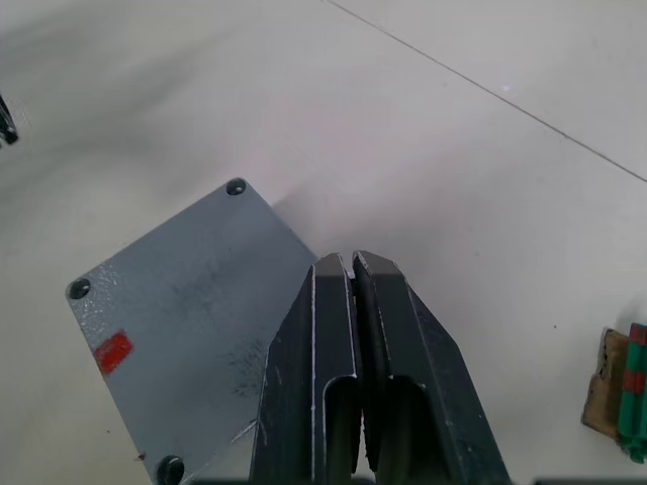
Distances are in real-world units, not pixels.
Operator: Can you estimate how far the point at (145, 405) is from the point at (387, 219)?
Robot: 13.4 centimeters
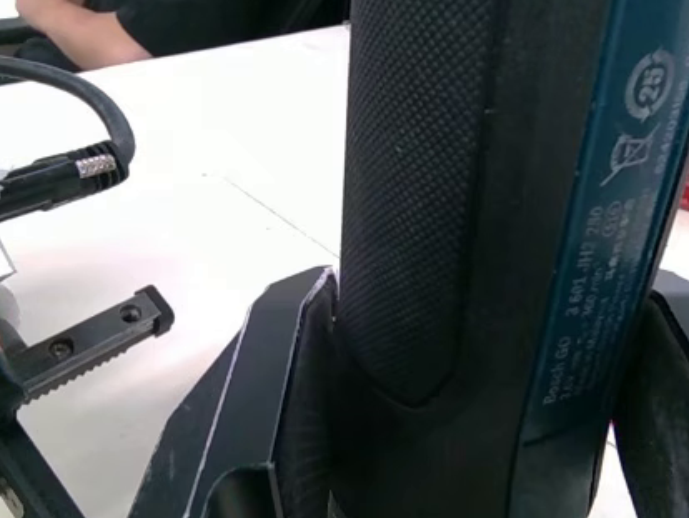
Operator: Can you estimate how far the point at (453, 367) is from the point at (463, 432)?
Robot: 0.9 centimeters
